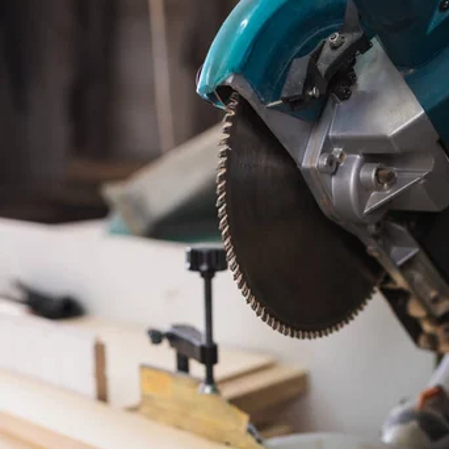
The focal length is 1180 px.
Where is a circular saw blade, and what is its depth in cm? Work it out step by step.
Location: (285, 235)
Endpoints: (230, 99), (332, 330)
Size in the image = √((332 − 230)² + (330 − 99)²) = 253 px
True size ≈ 20.5 cm
Distance from the camera = focal length × true size / size in the image = 1180 × 20.5 / 253 = 95.6 cm
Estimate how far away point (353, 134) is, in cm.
89.9
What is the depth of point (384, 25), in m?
0.855
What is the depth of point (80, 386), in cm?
130.9
